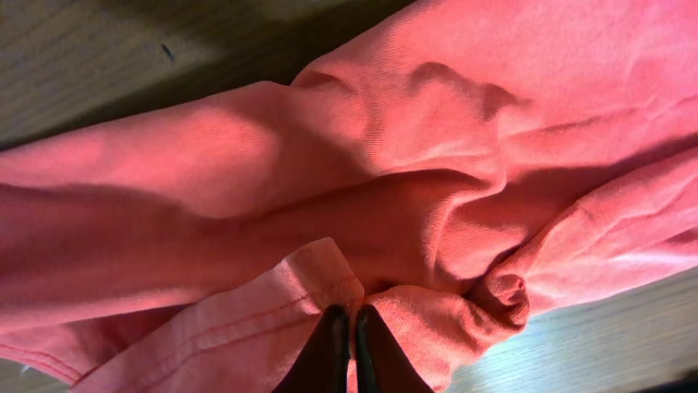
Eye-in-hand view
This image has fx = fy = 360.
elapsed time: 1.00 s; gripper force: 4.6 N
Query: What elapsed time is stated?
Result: The stated elapsed time is 1.00 s.
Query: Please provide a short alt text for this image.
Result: A dark gripper reaches toward a rumpled pinkish-red fabric item lying on a wood-grained surface.
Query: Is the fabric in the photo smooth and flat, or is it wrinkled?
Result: The fabric is wrinkled, with several loose folds.
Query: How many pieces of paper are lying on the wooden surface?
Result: There are zero pieces of paper visible on the wooden surface.
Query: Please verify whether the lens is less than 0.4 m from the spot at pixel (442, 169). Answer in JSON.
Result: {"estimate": true}
